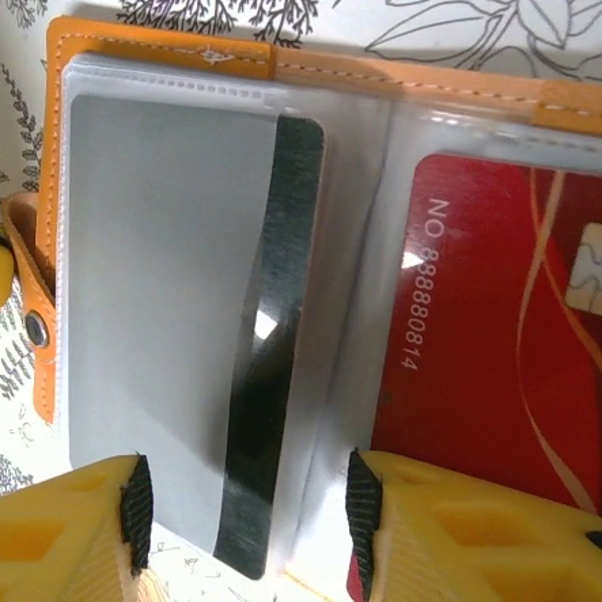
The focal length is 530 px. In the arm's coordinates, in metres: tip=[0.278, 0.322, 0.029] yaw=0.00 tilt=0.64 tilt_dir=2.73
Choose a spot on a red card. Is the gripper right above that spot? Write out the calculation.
Red card: at (485, 359)
Where the gripper would land: (256, 473)
Gap right in the picture ≈ 0.035 m
Gap up in the picture ≈ 0.026 m
Picture right, in the arm's axes = (cos(yaw), sin(yaw)) = (cos(0.00), sin(0.00)) = (1.000, 0.000)
Picture up, in the arm's axes = (-sin(yaw), cos(yaw)) = (0.000, 1.000)
Move = gap right * picture right + gap up * picture up = 0.035 * (1.000, 0.000) + 0.026 * (0.000, 1.000) = (0.035, 0.026) m
Goal = tip + move = (0.278, 0.322) + (0.035, 0.026) = (0.313, 0.348) m
Distance to move = sqrt(0.035^2 + 0.026^2) = 0.044 m
Lined up (within 0.02 m)? 0.044 >= 0.02, so no
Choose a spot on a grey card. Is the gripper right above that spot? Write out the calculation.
Grey card: at (161, 291)
Where the gripper would land: (256, 473)
Gap right in the picture ≈ -0.021 m
Gap up in the picture ≈ 0.031 m
Picture right, in the arm's axes = (cos(yaw), sin(yaw)) = (cos(0.00), sin(0.00)) = (1.000, 0.000)
Picture up, in the arm's axes = (-sin(yaw), cos(yaw)) = (0.000, 1.000)
Move = gap right * picture right + gap up * picture up = -0.021 * (1.000, 0.000) + 0.031 * (0.000, 1.000) = (-0.021, 0.031) m
Goal = tip + move = (0.278, 0.322) + (-0.021, 0.031) = (0.257, 0.353) m
Distance to move = sqrt((-0.021)^2 + 0.031^2) = 0.037 m
Lined up (within 0.02 m)? 0.037 >= 0.02, so no
